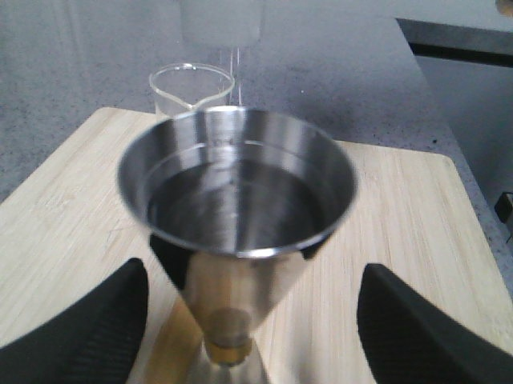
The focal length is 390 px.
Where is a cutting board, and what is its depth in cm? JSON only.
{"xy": [68, 231], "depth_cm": 21.2}
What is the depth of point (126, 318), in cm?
9.6
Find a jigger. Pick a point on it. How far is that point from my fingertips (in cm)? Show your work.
Where the fingertips would meet: pixel (255, 287), depth ≈ 11.6 cm
Jigger: pixel (237, 192), depth ≈ 10.7 cm
Forward = object depth − fingertip depth = 10.7 − 11.6 = -0.9 cm
Right of the fingertips ≈ -0.5 cm
Down from the fingertips ≈ -2.9 cm
Straight-line distance = √(forward² + right² + down²) = √((-0.9)² + (-0.5)² + (-2.9)²) = 3.1 cm
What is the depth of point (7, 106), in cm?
34.3
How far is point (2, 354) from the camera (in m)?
0.065
